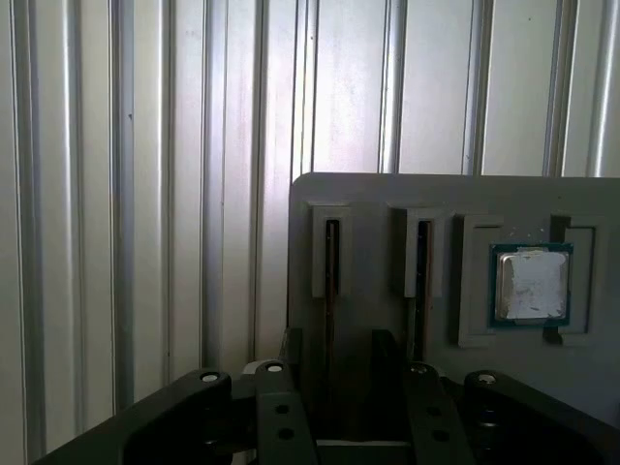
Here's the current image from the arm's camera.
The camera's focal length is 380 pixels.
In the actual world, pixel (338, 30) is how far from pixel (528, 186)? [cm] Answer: 10.9 centimetres
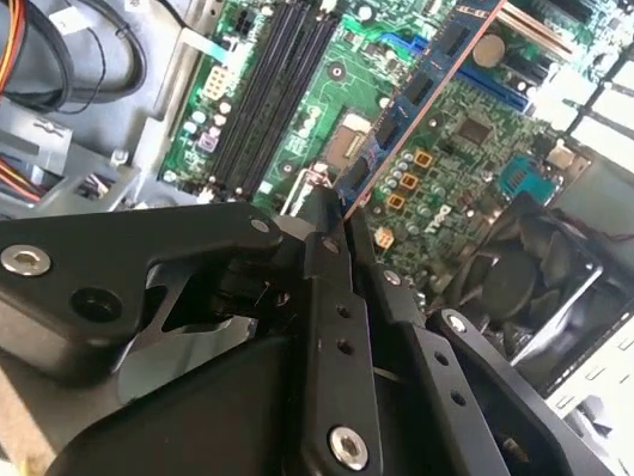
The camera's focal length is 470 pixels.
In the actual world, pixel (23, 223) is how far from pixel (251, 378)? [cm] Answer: 4.4 centimetres
